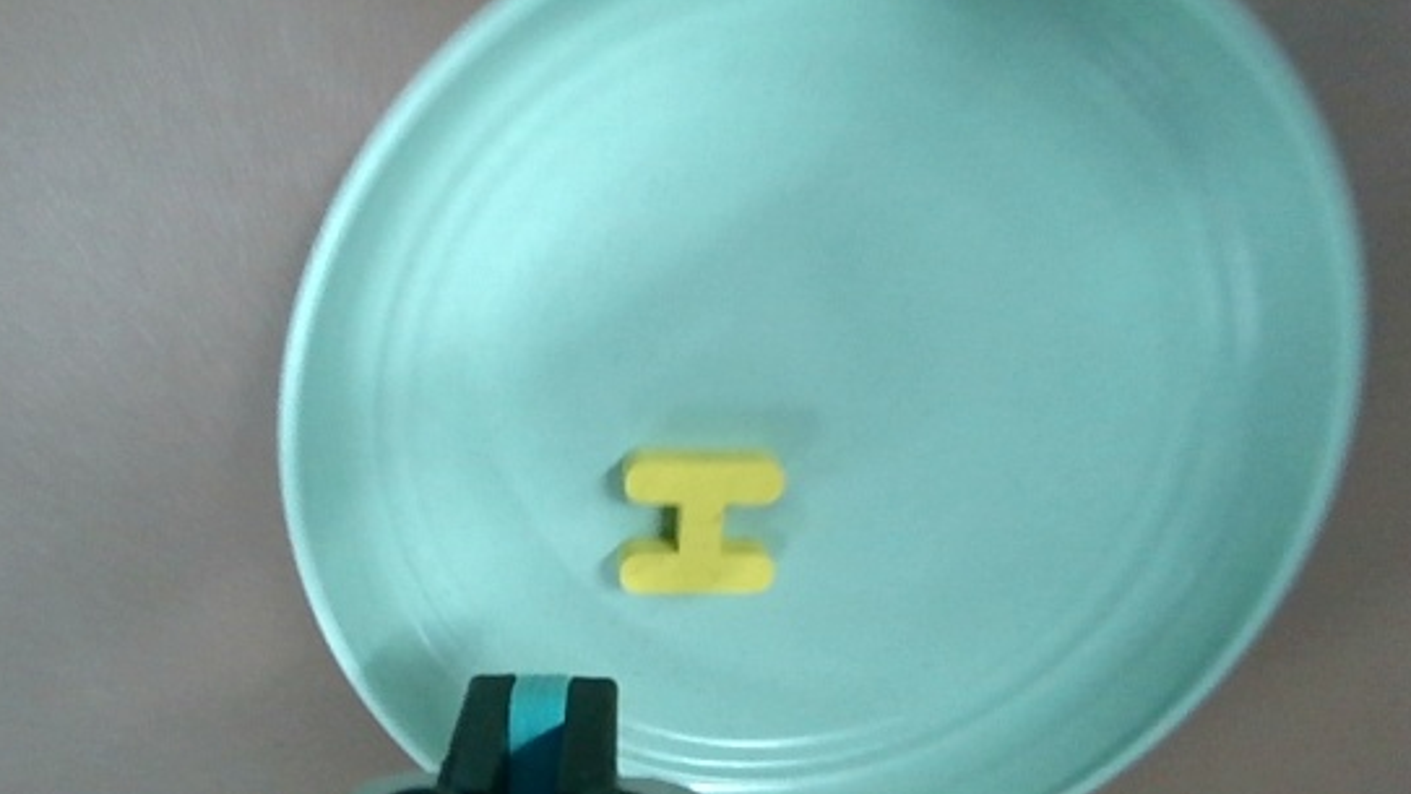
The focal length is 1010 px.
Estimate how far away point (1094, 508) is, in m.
0.216
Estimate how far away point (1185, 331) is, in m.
0.201
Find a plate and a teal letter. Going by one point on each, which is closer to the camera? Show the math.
Plate: pixel (933, 144), depth ≈ 19.0 cm
Teal letter: pixel (537, 792), depth ≈ 13.7 cm
Depths: 13.7 < 19.0
Closer to the camera: teal letter
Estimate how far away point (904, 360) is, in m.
0.204
